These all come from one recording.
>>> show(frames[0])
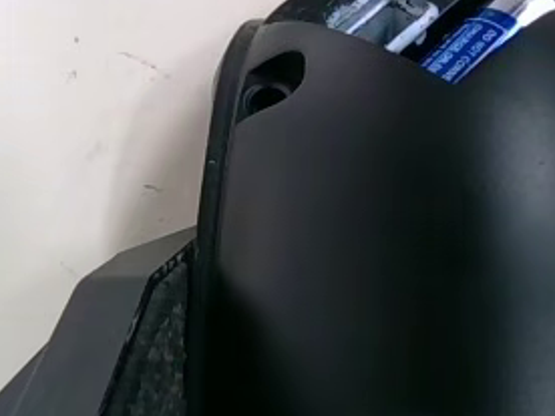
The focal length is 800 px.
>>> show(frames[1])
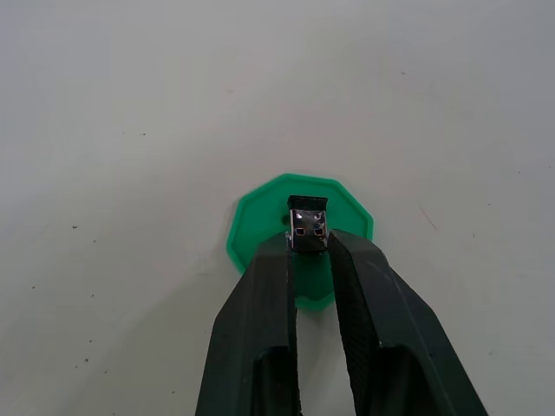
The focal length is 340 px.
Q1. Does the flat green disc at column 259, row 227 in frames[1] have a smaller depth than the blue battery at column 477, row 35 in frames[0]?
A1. No.

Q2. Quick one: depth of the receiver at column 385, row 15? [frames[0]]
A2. 102 mm.

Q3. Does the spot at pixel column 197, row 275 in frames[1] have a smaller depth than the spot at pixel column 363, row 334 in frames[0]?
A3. No.

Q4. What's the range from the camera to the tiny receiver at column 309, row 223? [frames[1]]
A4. 113 mm.

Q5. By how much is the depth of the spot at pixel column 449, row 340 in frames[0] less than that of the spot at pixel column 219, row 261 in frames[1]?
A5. 39 mm.

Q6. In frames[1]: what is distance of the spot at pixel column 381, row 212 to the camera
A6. 123 mm.

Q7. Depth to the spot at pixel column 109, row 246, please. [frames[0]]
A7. 115 mm.

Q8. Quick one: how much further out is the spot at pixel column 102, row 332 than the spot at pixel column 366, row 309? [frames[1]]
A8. 41 mm.

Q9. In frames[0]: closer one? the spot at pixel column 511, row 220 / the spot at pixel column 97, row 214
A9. The spot at pixel column 511, row 220.

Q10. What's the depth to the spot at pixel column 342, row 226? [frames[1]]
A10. 118 mm.

